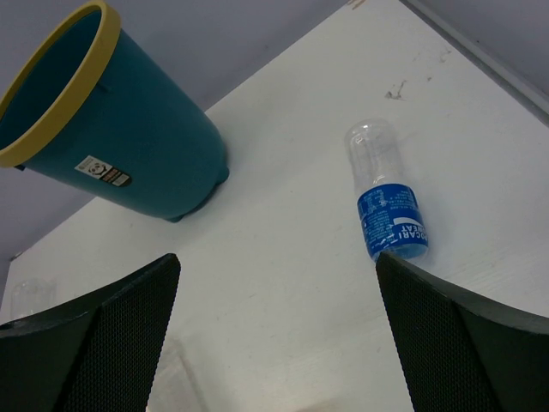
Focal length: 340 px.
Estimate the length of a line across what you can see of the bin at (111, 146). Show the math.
True span ≈ 20.3 cm
Edge pixels: (56, 179), (171, 79)
Span in the image = √((171 - 56)² + (179 - 79)²) = 152 px
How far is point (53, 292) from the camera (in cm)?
71.9
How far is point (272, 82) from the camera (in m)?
0.622
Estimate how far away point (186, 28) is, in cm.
60.4
